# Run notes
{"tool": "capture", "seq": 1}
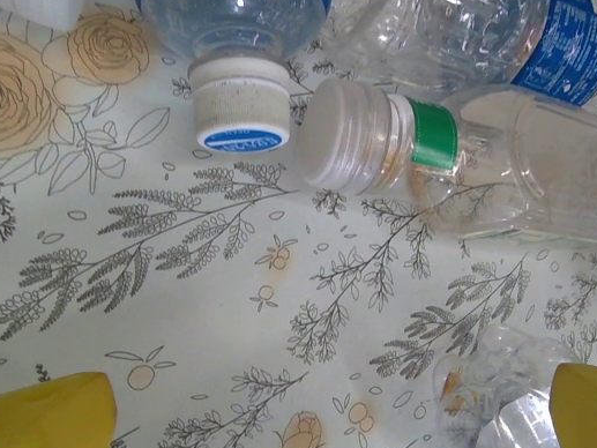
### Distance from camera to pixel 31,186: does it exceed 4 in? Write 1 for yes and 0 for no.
1

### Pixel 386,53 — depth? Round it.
6 in

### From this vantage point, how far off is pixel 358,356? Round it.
7 in

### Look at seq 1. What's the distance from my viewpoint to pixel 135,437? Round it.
6 in

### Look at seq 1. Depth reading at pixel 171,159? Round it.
7 in

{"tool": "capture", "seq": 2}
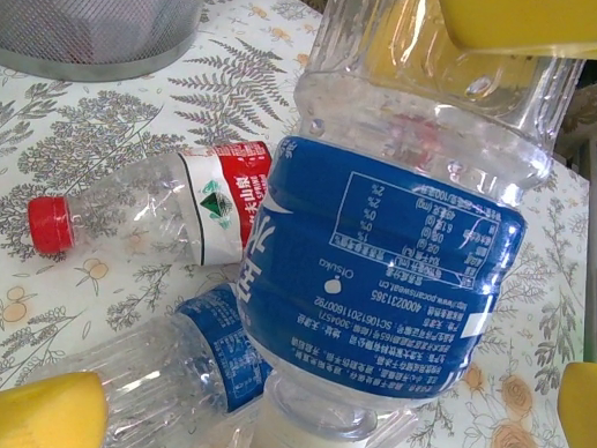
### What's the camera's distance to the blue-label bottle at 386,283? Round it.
3 in

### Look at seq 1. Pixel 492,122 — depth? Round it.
6 in

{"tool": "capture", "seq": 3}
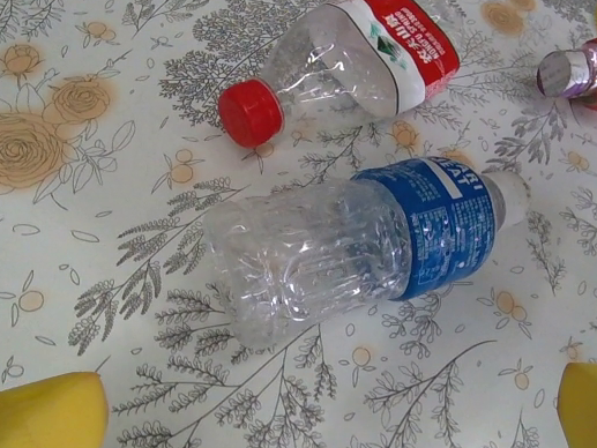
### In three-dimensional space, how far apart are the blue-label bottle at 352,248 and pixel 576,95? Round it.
10 in

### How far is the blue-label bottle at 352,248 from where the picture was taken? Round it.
7 in

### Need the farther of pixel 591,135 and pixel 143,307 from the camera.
pixel 591,135

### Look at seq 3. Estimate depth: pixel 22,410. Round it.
3 in

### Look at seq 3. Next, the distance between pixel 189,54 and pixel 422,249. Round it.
7 in

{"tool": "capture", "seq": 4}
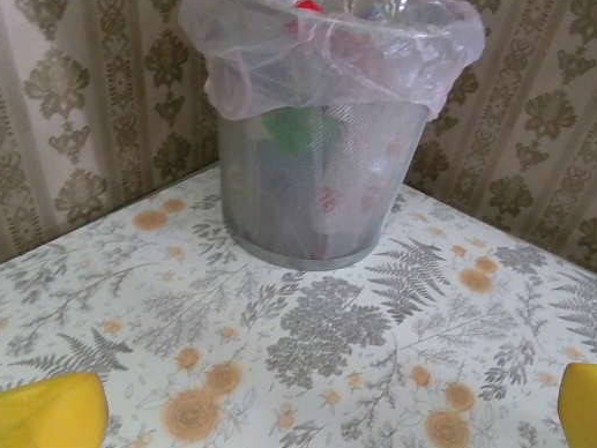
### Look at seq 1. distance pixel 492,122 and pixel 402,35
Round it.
2 in

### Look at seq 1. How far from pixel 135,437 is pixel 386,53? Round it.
6 in

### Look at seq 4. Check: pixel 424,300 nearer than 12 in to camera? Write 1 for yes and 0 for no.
0

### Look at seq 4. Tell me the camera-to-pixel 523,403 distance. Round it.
16 in

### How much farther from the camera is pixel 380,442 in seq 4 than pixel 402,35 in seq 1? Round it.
8 in

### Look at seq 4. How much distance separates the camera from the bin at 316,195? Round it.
18 in

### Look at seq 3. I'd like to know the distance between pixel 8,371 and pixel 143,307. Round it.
2 in

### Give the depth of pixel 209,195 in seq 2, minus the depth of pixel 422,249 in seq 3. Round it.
4 in

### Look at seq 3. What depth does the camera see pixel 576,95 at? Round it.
12 in

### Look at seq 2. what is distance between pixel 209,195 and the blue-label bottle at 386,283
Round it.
8 in

